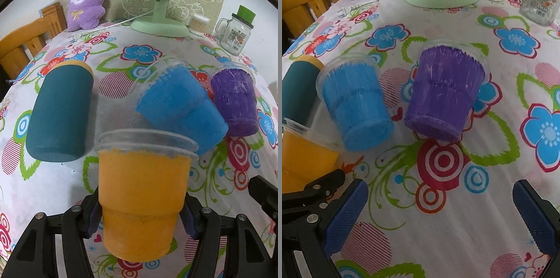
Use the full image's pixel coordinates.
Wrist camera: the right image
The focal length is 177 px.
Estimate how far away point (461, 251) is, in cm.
13.5
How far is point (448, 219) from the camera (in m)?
0.150
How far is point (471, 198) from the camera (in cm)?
15.7
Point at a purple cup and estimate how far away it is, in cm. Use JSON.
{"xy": [446, 91], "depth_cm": 14.0}
